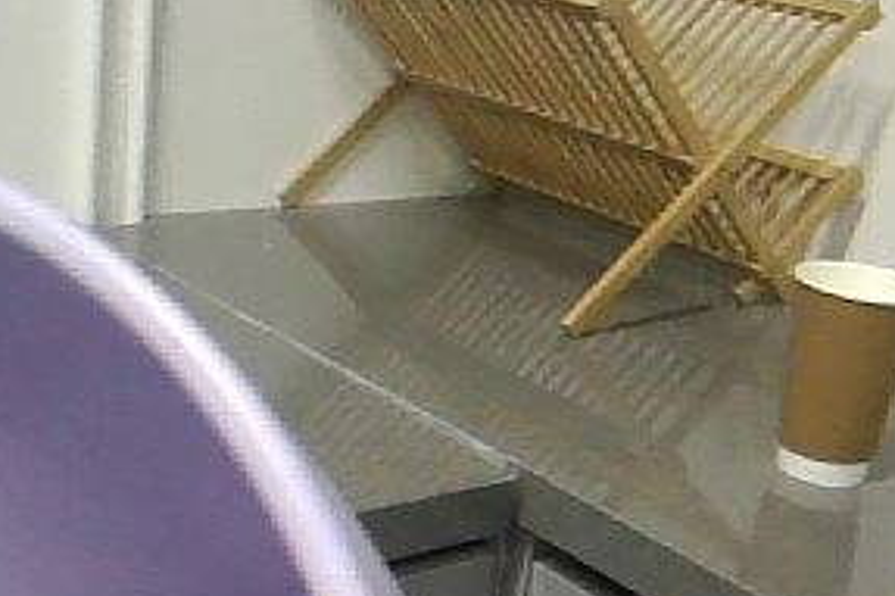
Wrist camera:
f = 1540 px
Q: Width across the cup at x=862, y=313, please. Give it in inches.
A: 2.6
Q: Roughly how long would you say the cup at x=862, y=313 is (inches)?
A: 5.8
